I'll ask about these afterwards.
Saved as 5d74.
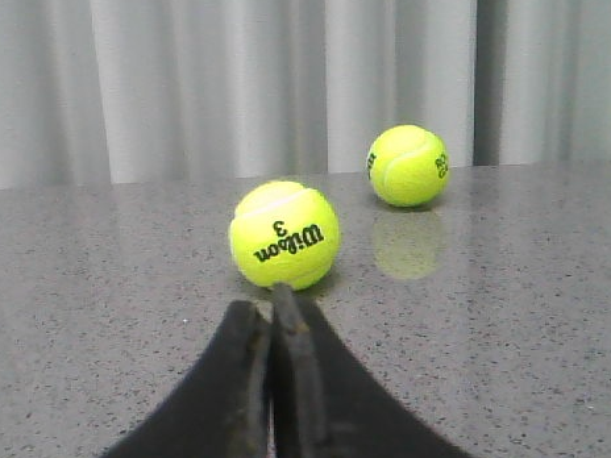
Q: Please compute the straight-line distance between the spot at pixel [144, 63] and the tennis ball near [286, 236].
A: 35.2 centimeters.
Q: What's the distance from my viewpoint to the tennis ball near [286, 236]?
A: 37.0 centimeters.
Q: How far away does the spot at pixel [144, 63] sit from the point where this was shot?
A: 63.8 centimeters.
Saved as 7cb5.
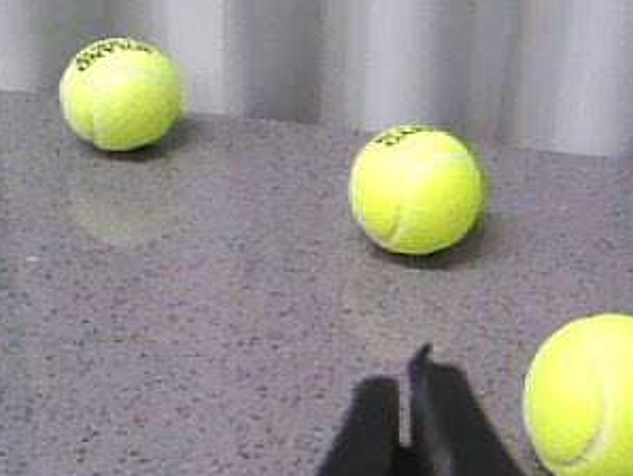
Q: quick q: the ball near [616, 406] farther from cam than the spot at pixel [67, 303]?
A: No.
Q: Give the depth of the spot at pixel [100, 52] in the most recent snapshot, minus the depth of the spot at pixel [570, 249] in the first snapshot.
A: 15.4 centimeters.
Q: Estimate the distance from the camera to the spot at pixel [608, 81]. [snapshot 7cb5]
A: 63.8 centimeters.
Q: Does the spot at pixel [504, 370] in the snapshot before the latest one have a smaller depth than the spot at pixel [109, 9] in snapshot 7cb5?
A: Yes.
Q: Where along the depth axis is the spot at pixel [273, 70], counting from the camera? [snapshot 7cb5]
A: 68.6 centimeters.
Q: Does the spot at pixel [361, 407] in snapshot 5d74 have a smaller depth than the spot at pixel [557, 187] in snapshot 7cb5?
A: Yes.
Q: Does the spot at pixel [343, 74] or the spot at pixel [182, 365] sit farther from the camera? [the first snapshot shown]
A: The spot at pixel [343, 74].
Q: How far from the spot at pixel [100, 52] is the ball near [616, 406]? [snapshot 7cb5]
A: 37.3 centimeters.
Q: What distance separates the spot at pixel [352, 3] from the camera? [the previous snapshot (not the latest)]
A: 61.1 centimeters.
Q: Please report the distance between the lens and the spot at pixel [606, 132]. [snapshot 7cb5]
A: 65.4 centimeters.
